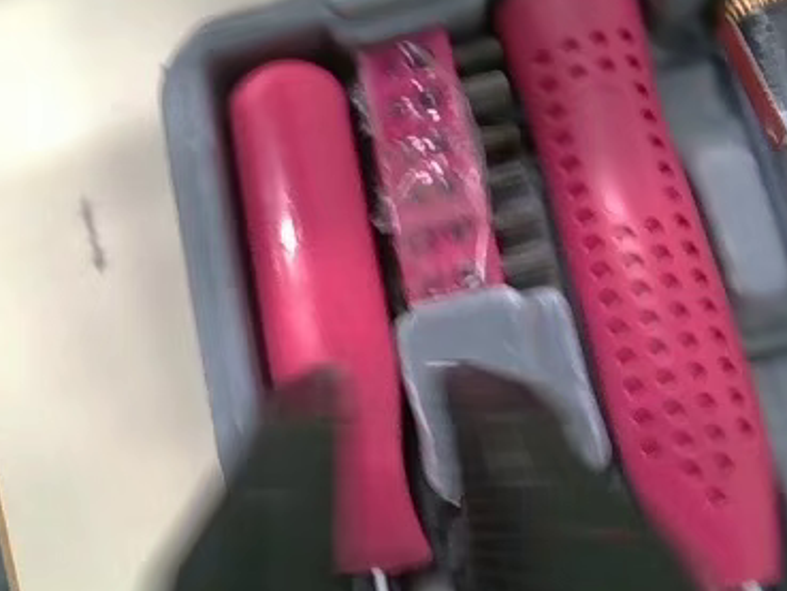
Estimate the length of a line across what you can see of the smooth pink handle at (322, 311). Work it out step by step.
Real span: about 8.4 cm
Endpoints: (279, 62), (368, 568)
Span in the image = sqrt((368 - 279)^2 + (568 - 62)^2) = 514 px
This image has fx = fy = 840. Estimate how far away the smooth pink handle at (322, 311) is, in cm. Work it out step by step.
Distance = focal length * real span / span in the image = 840 * 8.4 / 514 = 13.7 cm
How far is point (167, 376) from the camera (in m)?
0.160
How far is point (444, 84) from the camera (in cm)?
13.9
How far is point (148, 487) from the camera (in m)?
0.158
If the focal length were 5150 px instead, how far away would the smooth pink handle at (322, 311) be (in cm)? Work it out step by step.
Distance = focal length * real span / span in the image = 5150 * 8.4 / 514 = 84.2 cm
